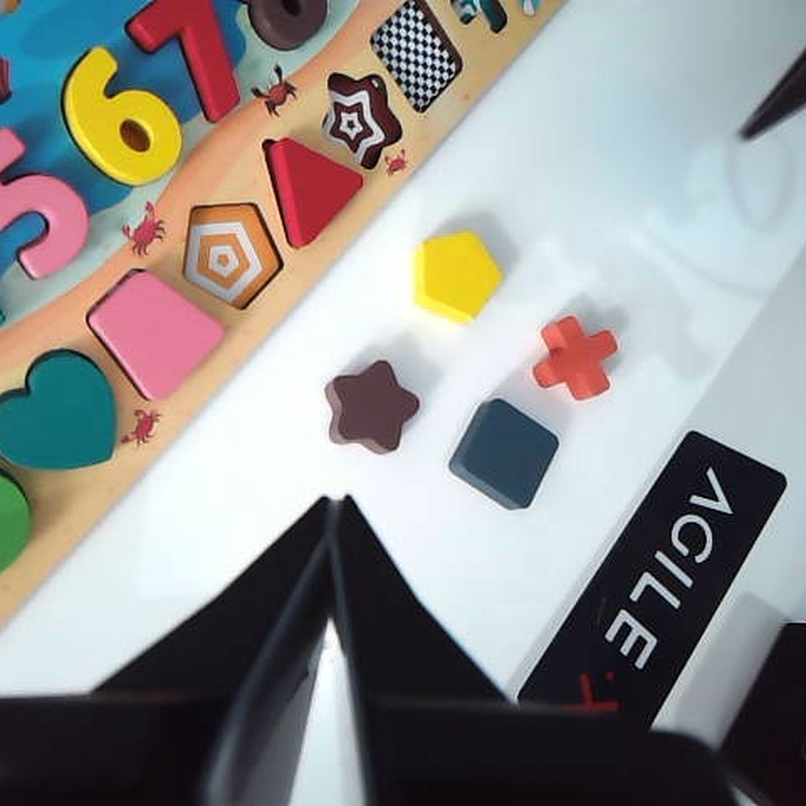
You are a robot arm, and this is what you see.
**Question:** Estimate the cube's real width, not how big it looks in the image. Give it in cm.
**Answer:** Somewhere near 3.4 cm.

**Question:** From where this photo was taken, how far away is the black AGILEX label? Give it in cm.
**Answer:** The depth is 35.1 cm.

